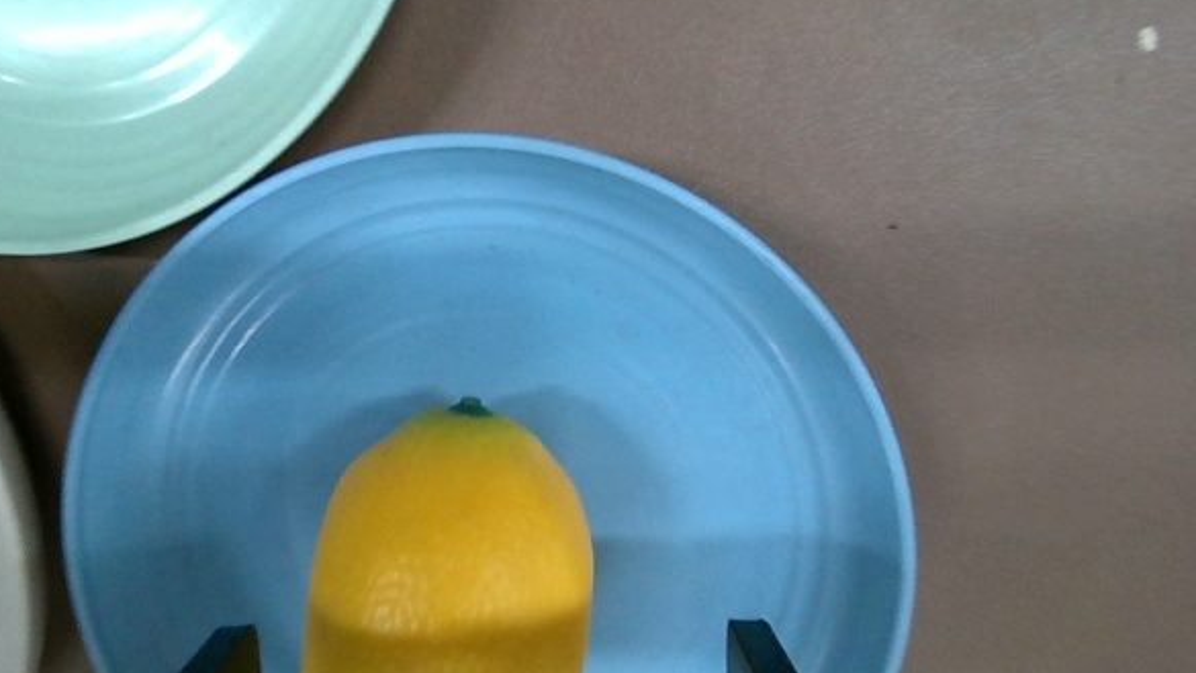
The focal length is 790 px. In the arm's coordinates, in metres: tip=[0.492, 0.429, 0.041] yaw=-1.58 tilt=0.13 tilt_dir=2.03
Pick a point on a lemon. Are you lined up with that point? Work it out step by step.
Lemon: pixel (452, 602)
Where the gripper would land: (494, 637)
Offset right in the image ≈ -0.004 m
Offset up in the image ≈ 0.017 m
Image right, in the arm's axes = (cos(yaw), sin(yaw)) = (cos(-1.58), sin(-1.58)) = (-0.009, -1.000)
Image up, in the arm's axes = (-sin(yaw), cos(yaw)) = (1.000, -0.009)
Move = offset right × image right + offset up × image up = -0.004 × (-0.009, -1.000) + 0.017 × (1.000, -0.009) = (0.017, 0.004) m
Target = tip + move = (0.492, 0.429) + (0.017, 0.004) = (0.509, 0.433) m
Distance to move = √(0.017² + 0.004²) = 0.017 m
Lined up (within 0.02 m)? 0.017 < 0.02, so yes
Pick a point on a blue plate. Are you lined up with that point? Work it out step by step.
Blue plate: pixel (704, 385)
Where the gripper would land: (494, 637)
Offset right in the image ≈ 0.044 m
Offset up in the image ≈ 0.047 m
Image right, in the arm's axes = (cos(yaw), sin(yaw)) = (cos(-1.58), sin(-1.58)) = (-0.009, -1.000)
Image up, in the arm's axes = (-sin(yaw), cos(yaw)) = (1.000, -0.009)
Move = offset right × image right + offset up × image up = 0.044 × (-0.009, -1.000) + 0.047 × (1.000, -0.009) = (0.047, -0.044) m
Target = tip + move = (0.492, 0.429) + (0.047, -0.044) = (0.539, 0.385) m
Distance to move = √(0.047² + (-0.044)²) = 0.064 m
Lined up (within 0.02 m)? 0.064 ≥ 0.02, so no
